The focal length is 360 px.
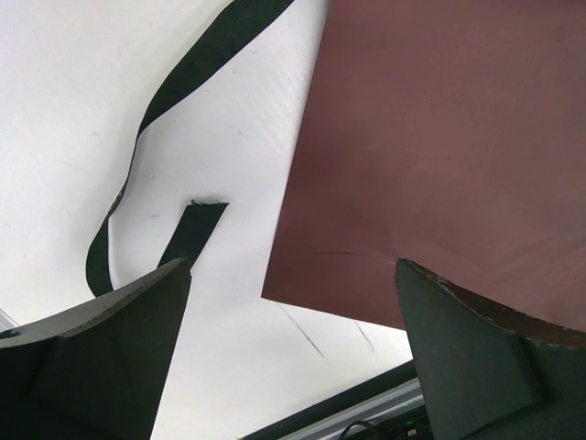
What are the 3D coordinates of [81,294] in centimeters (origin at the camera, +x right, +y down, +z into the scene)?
(-16.0, 6.2, 30.0)

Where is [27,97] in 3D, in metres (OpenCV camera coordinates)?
(-0.166, -0.079, 0.246)

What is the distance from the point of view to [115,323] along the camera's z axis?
92 mm

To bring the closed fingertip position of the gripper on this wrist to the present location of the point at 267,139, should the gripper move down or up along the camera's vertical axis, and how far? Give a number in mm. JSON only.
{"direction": "up", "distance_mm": 69}

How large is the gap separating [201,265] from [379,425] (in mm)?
218

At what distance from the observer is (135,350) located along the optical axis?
103mm

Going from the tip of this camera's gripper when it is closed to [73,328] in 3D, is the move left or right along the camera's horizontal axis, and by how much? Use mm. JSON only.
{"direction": "left", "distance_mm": 44}

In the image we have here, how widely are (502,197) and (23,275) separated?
36.3 centimetres

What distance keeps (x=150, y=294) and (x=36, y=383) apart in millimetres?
49

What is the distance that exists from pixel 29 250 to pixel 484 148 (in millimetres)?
336

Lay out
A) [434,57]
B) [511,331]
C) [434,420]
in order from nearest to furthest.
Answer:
1. [511,331]
2. [434,420]
3. [434,57]

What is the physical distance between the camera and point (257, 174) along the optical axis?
0.827ft

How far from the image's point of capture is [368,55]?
0.707 ft

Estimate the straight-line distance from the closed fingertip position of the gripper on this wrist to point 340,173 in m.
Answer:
0.114

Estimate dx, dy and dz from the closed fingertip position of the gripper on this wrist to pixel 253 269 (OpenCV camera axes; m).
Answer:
(-0.019, 0.020, 0.129)

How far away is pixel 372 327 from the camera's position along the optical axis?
0.289 metres

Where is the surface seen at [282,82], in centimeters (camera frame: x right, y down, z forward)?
(0.1, -8.5, 22.9)

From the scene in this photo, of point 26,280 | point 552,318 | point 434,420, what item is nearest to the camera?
point 434,420

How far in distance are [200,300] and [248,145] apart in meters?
0.129

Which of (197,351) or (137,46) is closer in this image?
(137,46)

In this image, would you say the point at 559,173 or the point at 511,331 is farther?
the point at 559,173

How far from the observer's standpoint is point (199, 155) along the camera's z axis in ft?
0.824

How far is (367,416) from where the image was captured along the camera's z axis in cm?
32.6

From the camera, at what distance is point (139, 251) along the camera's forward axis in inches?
11.08

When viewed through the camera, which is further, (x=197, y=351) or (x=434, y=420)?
(x=197, y=351)

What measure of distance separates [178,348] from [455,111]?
27.7 cm

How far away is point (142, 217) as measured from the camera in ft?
0.890
